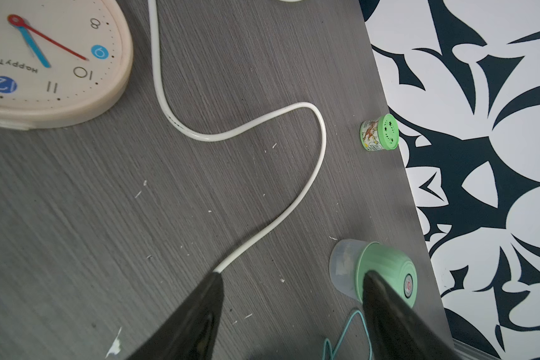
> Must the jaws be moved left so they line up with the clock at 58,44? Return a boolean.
True
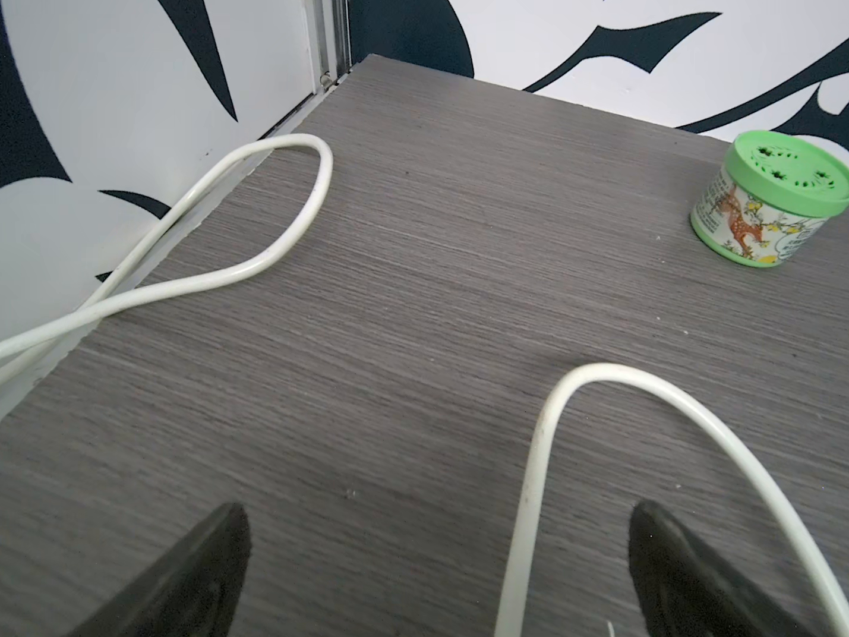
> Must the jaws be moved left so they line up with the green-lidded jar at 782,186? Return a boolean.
False
